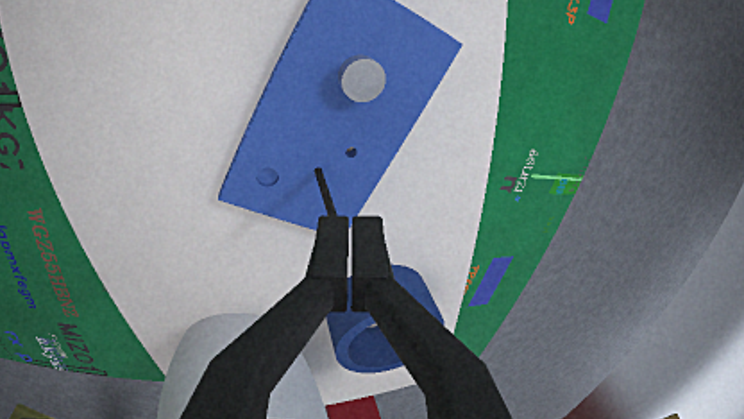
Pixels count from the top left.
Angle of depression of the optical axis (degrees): 51
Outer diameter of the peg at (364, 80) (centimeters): 2.6
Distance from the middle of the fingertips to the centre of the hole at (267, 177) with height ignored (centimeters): 5.8
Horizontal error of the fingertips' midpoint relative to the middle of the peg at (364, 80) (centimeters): 3.6
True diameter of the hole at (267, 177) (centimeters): 1.4
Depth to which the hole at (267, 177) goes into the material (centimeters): 0.4
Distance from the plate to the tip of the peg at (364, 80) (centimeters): 1.1
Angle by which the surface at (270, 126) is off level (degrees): 0
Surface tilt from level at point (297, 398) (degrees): 87
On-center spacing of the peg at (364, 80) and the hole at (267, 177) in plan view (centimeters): 8.5
